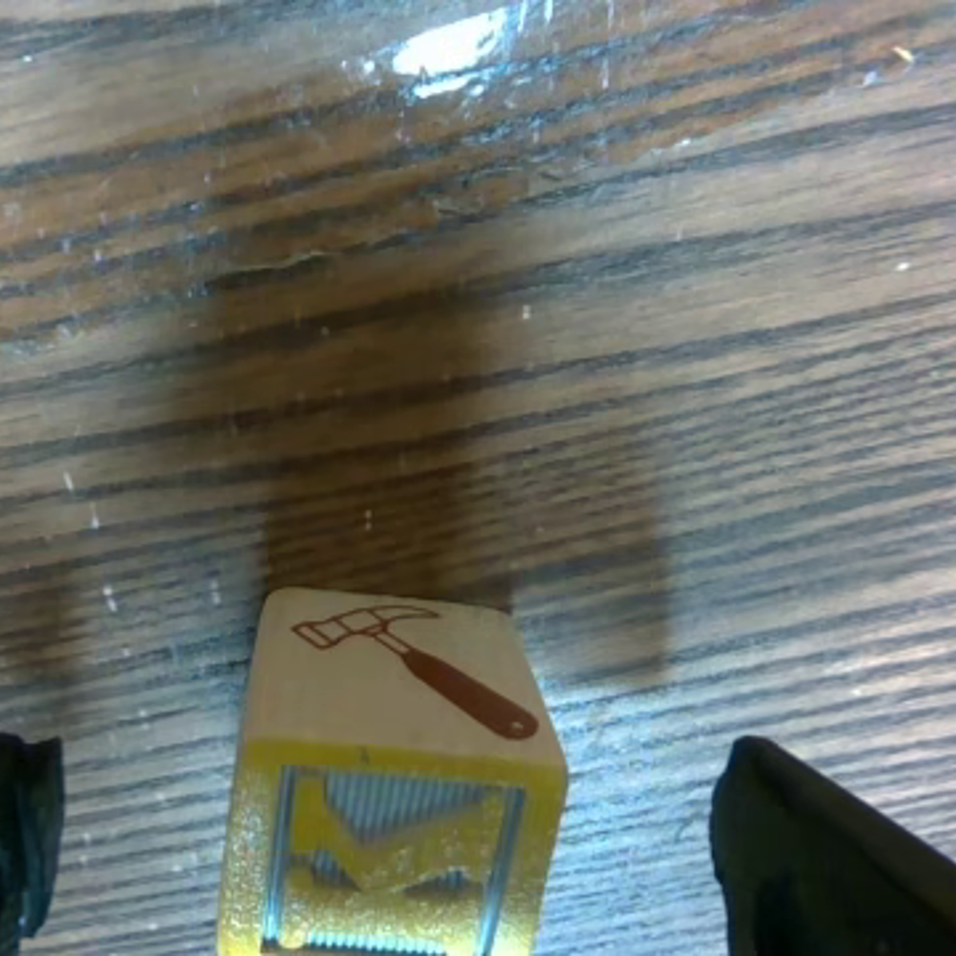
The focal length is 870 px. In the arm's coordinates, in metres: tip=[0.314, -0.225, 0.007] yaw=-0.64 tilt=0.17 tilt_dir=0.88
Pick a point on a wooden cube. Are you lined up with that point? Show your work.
Wooden cube: pixel (397, 800)
Going straight down, the gripper lands at: (347, 785)
Offset right in the image ≈ 0.004 m
Offset up in the image ≈ 0.009 m
Image right, in the arm's axes = (cos(yaw), sin(yaw)) = (cos(-0.64), sin(-0.64)) = (0.802, -0.597)
Image up, in the arm's axes = (-sin(yaw), cos(yaw)) = (0.597, 0.802)
Move = offset right * image right + offset up * image up = 0.004 * (0.802, -0.597) + 0.009 * (0.597, 0.802) = (0.009, 0.005) m
New position = tip + move = (0.314, -0.225) + (0.009, 0.005) = (0.323, -0.220) m
Distance to move = sqrt(0.009^2 + 0.005^2) = 0.010 m
Lined up (within 0.02 m)? 0.010 < 0.02, so yes
